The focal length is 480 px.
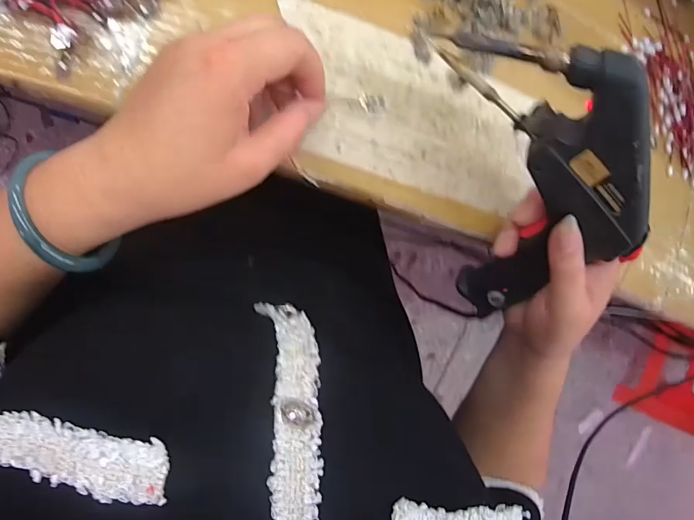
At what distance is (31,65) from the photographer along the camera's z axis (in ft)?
0.69

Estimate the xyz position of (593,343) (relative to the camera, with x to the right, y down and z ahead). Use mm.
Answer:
(829, 290, 1413)

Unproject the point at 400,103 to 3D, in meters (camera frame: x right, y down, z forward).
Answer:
(0.034, -0.092, 0.274)

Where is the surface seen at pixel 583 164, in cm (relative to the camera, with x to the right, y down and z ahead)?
(11.5, -4.0, 20.3)

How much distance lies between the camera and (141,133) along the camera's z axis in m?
0.18

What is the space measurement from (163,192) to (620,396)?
1852mm

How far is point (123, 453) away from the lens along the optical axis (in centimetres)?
15.6

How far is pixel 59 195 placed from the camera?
0.618 feet

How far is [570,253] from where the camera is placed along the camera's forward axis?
22.8 cm

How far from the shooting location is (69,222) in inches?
7.63

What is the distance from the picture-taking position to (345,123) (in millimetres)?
268

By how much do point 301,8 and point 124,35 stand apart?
0.10 metres

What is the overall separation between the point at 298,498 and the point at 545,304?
0.549ft

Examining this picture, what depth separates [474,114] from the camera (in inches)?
11.41

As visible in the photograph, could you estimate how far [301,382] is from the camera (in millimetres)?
219
